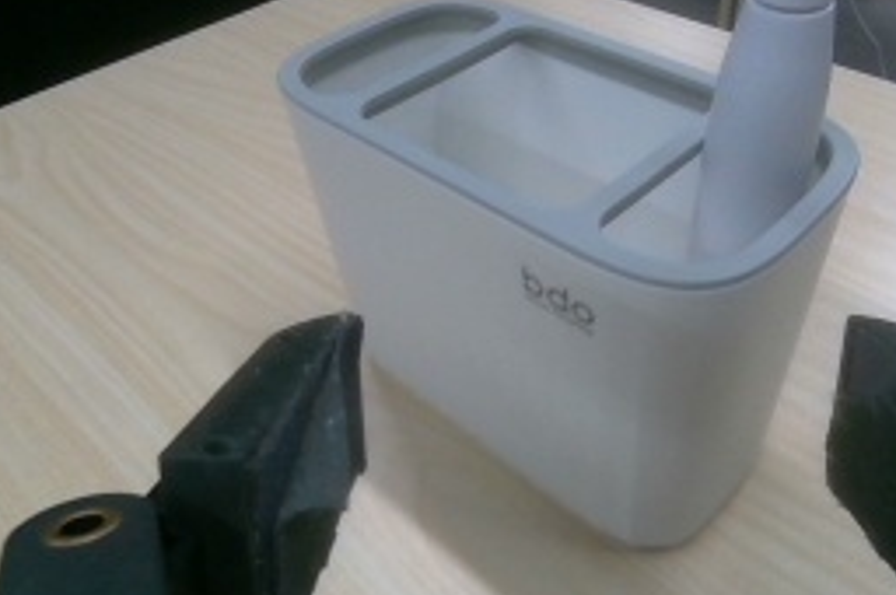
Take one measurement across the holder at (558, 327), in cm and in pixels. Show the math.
Real size ~ 12.3 cm
Edges: (464, 424), (597, 40)
Size in pixels = sqrt((597 - 464)**2 + (424 - 40)**2) = 406 px
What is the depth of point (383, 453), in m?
0.255
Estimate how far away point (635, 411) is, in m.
0.176
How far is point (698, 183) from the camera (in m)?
0.177
